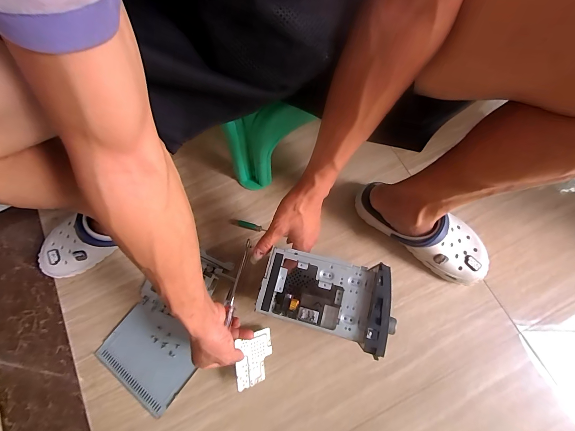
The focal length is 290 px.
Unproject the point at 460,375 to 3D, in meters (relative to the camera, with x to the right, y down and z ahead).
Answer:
(0.316, 0.292, 0.535)

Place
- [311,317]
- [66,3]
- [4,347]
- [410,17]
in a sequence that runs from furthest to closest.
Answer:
[4,347]
[311,317]
[410,17]
[66,3]

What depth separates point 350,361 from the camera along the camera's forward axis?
0.545m

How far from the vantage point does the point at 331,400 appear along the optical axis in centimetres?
52.5

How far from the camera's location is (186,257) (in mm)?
329

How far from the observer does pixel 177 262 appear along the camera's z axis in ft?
1.038

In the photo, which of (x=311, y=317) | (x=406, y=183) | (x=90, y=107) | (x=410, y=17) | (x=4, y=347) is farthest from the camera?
(x=4, y=347)

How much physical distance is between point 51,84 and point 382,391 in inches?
24.58

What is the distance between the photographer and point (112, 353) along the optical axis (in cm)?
54.3

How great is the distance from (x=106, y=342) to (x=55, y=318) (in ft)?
0.391

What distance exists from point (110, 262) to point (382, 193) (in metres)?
0.566

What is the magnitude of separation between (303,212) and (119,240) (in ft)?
0.765

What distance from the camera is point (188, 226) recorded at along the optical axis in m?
0.324

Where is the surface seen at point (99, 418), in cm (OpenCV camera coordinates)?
(-33.8, 36.6, 51.1)

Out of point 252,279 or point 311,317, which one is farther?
point 252,279

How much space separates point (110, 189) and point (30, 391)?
1.799ft

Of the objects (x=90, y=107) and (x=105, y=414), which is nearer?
(x=90, y=107)

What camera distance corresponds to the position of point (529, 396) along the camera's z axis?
20.99 inches

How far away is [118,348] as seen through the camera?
0.545m

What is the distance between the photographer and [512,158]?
30.8 cm

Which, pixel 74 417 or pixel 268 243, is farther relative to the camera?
pixel 74 417

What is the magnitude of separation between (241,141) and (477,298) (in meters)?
0.546

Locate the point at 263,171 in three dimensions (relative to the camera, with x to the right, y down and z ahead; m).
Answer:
(-0.048, -0.088, 0.579)
